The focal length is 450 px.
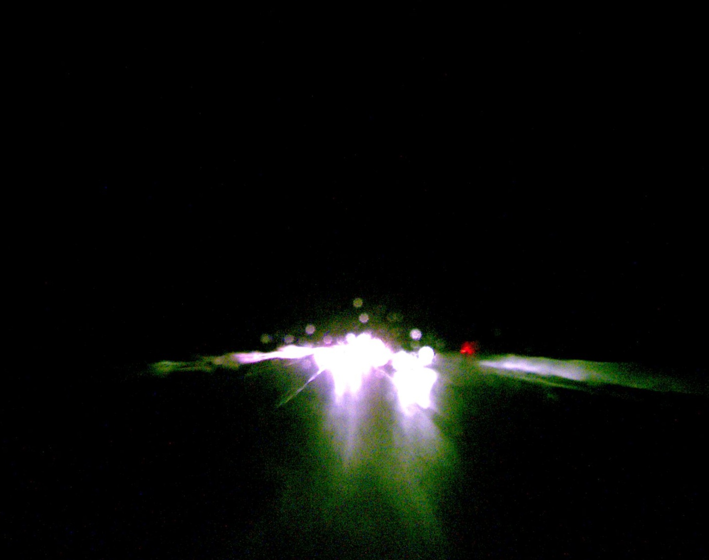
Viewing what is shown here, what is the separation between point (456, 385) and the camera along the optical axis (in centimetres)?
1684

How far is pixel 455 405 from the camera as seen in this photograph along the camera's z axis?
37.6ft

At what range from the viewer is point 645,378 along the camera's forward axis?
427 inches

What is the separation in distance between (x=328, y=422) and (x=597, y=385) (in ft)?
27.3

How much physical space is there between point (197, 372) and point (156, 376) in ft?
20.1

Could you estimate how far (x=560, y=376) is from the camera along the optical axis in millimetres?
14937

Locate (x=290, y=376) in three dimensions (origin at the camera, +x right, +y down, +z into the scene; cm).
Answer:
(-347, 521, 2382)

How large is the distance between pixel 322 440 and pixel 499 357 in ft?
52.3

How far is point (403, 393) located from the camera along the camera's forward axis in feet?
47.0

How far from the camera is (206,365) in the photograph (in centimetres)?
2770

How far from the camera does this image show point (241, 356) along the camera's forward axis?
1436 inches

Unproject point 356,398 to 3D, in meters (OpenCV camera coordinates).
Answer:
(0.07, 3.60, 13.39)

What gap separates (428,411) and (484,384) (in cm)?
708

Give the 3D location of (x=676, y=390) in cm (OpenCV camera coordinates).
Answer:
(697, 238, 970)

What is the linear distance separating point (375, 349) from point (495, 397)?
62586 mm

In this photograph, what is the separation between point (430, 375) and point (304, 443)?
15723mm

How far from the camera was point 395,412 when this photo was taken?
34.6 feet

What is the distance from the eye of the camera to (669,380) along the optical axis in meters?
9.98
